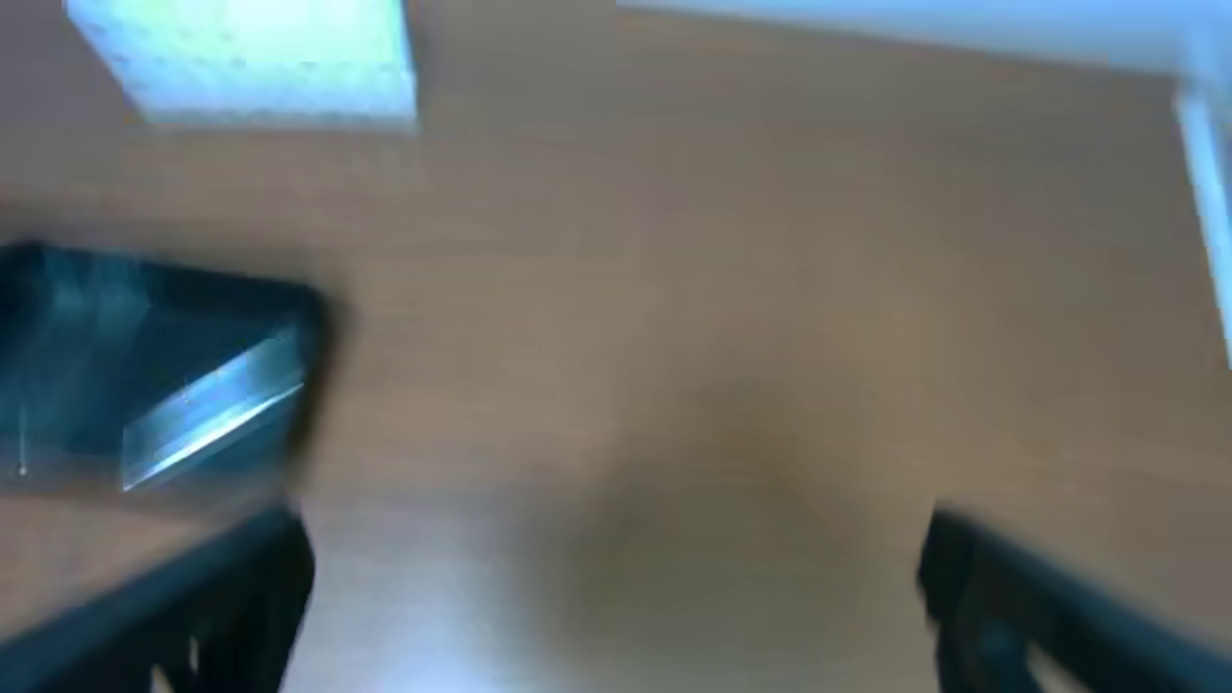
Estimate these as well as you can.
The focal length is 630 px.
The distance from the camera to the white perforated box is 16.1 inches.
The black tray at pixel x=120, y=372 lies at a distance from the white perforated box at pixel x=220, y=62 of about 8.3 inches.
